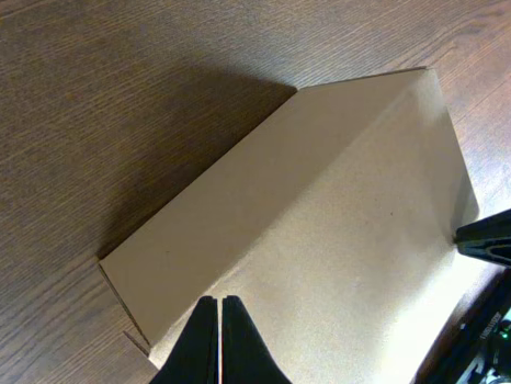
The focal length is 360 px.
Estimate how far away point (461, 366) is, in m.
0.410
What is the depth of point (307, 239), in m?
0.151
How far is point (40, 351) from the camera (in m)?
0.206
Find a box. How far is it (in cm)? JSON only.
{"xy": [307, 229], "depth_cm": 15.1}
